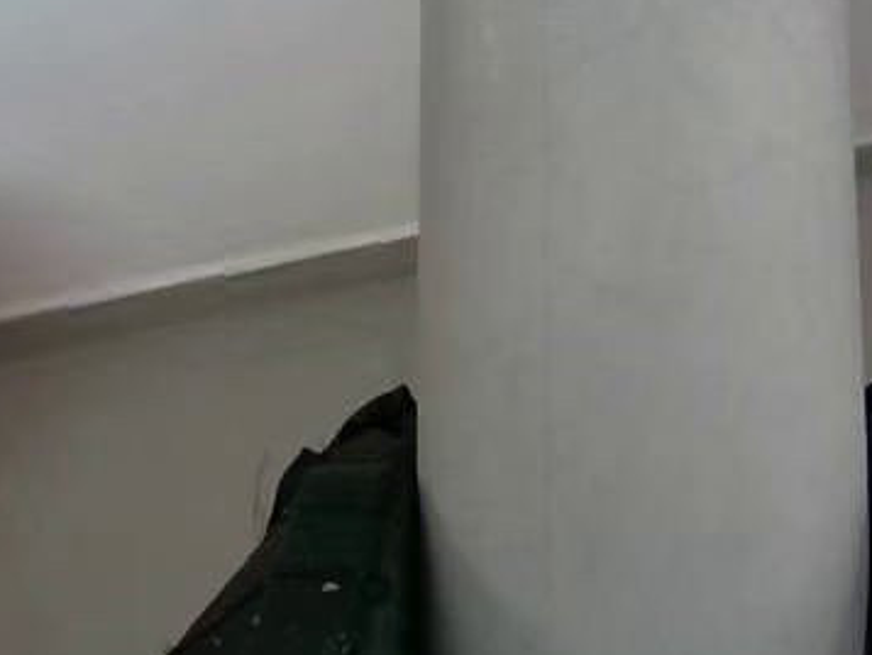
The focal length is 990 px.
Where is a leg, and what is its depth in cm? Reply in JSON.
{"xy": [636, 311], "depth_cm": 6.8}
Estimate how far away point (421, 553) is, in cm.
7.5
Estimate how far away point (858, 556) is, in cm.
7.2
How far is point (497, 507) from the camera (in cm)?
7.1
